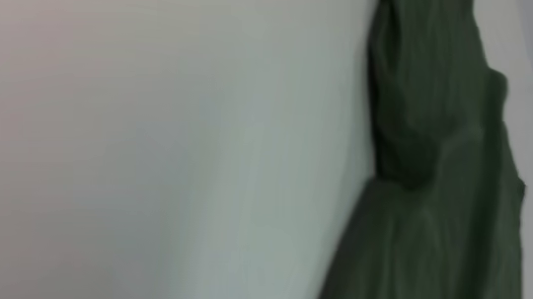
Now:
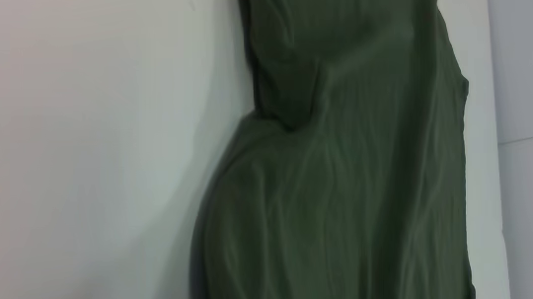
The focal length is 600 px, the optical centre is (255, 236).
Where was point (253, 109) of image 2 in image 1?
[374, 174]
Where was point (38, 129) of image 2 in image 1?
[262, 162]
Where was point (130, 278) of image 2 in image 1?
[303, 282]
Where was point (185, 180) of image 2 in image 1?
[334, 218]
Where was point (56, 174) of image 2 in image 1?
[269, 194]
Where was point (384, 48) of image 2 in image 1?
[463, 143]
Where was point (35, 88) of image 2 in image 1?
[262, 133]
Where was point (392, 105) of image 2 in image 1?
[467, 192]
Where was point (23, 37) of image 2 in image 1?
[258, 98]
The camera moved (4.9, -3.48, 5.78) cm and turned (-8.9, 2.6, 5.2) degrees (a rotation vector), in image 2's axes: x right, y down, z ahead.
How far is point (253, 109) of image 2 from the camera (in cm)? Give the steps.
In image 1: (374, 174)
Lens distortion: small
With the camera's turn undone = (374, 174) rotated by (8.9, -2.6, -5.2) degrees = (339, 69)
Shift in x = 339 - 253 = 86 px
Pixels from centre = 339 - 255 = 84 px
Depth = (focal length · move right - pixels from centre · move ahead) / shift = (600 · 4.9 - 84 · 5.78) / 86 = (2940 - 485.52) / 86 = 2454.48 / 86 = 28.5 cm
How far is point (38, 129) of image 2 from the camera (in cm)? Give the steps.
In image 1: (262, 162)
Lens distortion: small
With the camera's turn undone = (262, 162) rotated by (8.9, -2.6, -5.2) degrees = (223, 66)
Shift in x = 223 - 38 = 185 px
Pixels from centre = 223 - 255 = -32 px
Depth = (focal length · move right - pixels from centre · move ahead) / shift = (600 · 4.9 - (-32) · 5.78) / 185 = (2940 - (-184.96)) / 185 = 3124.96 / 185 = 16.9 cm
